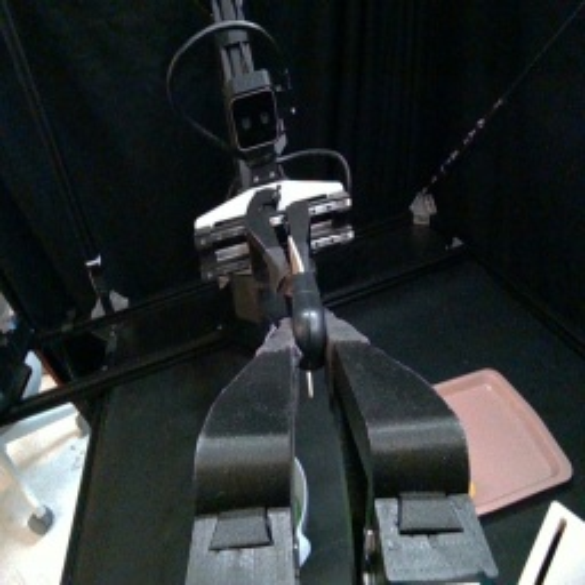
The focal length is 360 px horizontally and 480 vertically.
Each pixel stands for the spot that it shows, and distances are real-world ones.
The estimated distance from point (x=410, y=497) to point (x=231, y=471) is 1.4 inches.
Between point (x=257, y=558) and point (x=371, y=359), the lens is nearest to point (x=257, y=558).
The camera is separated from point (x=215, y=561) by 2.6 inches.
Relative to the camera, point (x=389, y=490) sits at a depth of 2.8 inches.
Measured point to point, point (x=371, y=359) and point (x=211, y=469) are 2.0 inches apart.
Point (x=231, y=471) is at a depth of 2.8 inches.
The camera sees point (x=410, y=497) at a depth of 2.8 inches.
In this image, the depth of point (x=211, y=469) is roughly 2.8 inches.
